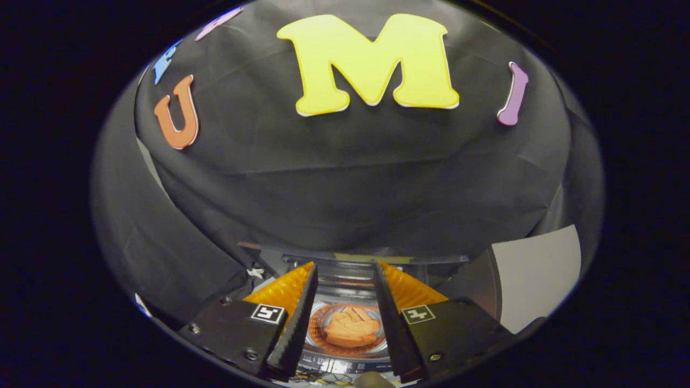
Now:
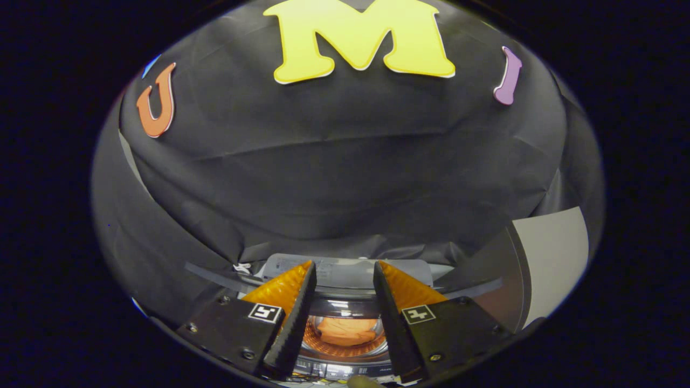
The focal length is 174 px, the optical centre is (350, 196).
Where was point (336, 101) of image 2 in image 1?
[351, 136]
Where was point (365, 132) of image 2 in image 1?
[371, 159]
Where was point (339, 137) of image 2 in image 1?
[353, 163]
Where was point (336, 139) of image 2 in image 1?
[350, 164]
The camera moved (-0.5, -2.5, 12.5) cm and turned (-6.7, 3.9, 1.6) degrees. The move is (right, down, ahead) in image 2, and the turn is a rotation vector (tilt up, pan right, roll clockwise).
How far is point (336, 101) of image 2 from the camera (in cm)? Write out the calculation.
Same point in image 1: (351, 136)
Lens distortion: too large to triangulate
Depth ≈ 25.4 cm
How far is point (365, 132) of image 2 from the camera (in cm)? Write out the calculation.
Same point in image 1: (371, 159)
Lens distortion: too large to triangulate
Depth ≈ 30.4 cm
